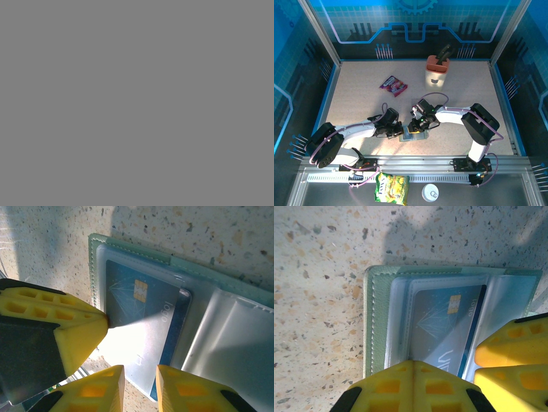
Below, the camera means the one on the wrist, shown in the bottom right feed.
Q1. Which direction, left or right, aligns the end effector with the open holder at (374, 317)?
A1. left

